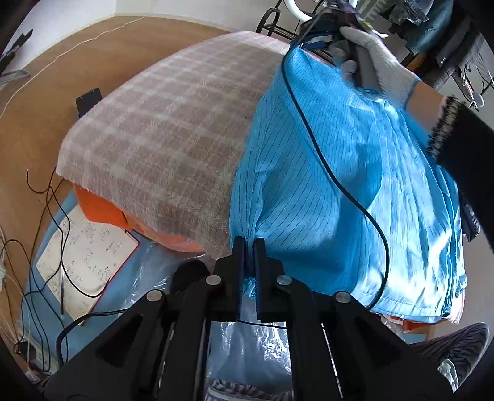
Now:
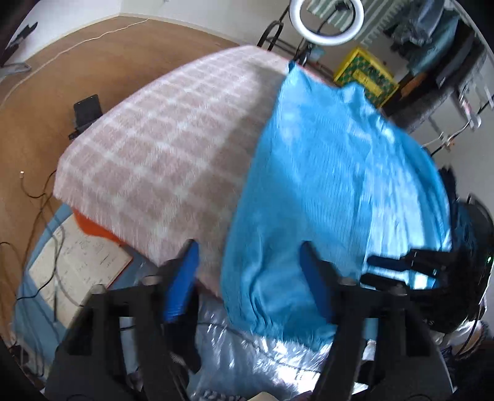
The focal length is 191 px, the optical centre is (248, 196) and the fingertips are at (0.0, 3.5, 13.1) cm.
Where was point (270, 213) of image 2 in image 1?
[273, 169]
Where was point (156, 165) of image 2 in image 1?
[155, 134]
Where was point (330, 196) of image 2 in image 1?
[334, 158]
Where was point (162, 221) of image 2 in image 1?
[159, 183]
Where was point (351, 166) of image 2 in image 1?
[354, 134]
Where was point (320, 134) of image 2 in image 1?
[320, 105]
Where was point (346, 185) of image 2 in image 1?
[349, 150]
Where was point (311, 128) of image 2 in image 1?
[311, 99]
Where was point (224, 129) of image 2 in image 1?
[222, 100]
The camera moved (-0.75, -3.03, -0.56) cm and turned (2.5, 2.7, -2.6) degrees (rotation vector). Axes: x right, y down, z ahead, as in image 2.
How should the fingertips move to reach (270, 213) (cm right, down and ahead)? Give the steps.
Same point in image 1: (273, 169)
Lens distortion: small
With the camera's turn undone = (273, 169) rotated by (-2.5, -2.7, 2.6) degrees = (265, 179)
Shift in y = 179 − 213 = -34 px
Pixels from centre = 179 − 196 = -17 px
Depth = (focal length × move down − pixels from centre × move ahead) ÷ shift = (191 × (-3.03) − (-17) × (-0.56)) ÷ (-34) = (-578.73 − 9.52) ÷ (-34) = -588.25 ÷ (-34) = 17.3 cm
Right of the camera = (x − centre x) × depth ÷ focal length = (270 − 248) × 17.3 ÷ 191 = 2.0 cm
Down from the camera = (y − centre y) × depth ÷ focal length = (213 − 196) × 17.3 ÷ 191 = 1.5 cm
From the fingertips = (right, down, depth) − fingertips = (2.0, 1.5, 17.3) − (0.0, 3.5, 13.1) = (2.0, -2.0, 4.2) cm
Between the fingers? no
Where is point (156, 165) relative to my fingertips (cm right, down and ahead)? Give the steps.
Same point in image 1: (155, 134)
Lens distortion: too large to triangulate
Estimated depth ≈ 18.2 cm
Right of the camera ≈ -9.6 cm
Down from the camera ≈ -3.2 cm
From the fingertips = (right, down, depth) − fingertips = (-9.6, -3.2, 18.2) − (0.0, 3.5, 13.1) = (-9.6, -6.7, 5.1) cm
Between the fingers? no
